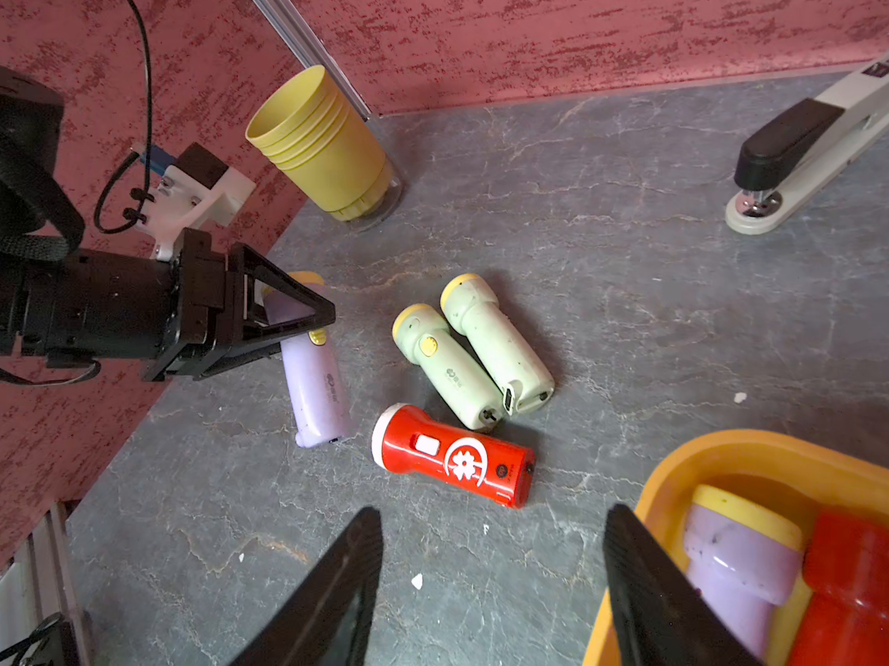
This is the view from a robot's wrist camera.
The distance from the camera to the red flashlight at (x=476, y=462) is 0.261 m.
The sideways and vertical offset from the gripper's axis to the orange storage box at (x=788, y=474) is 0.136 m right and 0.055 m down.
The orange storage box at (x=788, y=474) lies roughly 0.161 m from the fingertips.
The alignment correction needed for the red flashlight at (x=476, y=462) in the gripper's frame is 0.008 m left and 0.114 m down.
